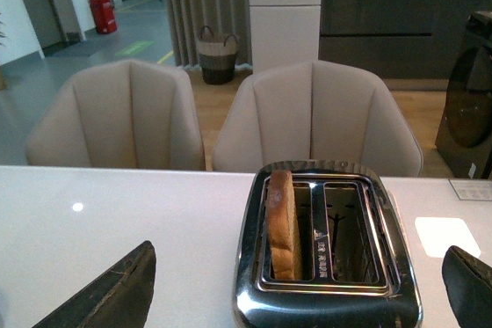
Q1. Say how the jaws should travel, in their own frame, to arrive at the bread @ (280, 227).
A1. 0.1cm to the right, 11.9cm down, 16.4cm forward

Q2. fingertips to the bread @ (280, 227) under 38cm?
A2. yes

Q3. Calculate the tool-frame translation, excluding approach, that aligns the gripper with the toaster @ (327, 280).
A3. 3.9cm to the right, 14.7cm down

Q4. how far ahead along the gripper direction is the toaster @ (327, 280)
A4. approx. 13.0cm

